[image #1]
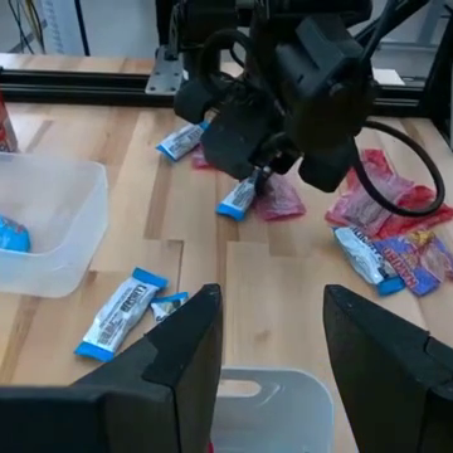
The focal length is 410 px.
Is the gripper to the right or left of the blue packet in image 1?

right

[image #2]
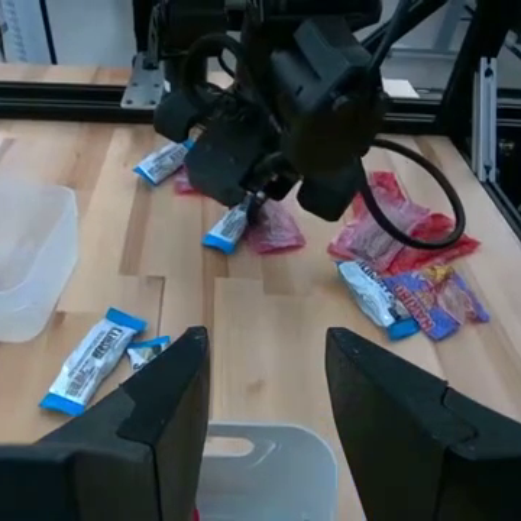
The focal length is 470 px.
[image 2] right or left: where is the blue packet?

left

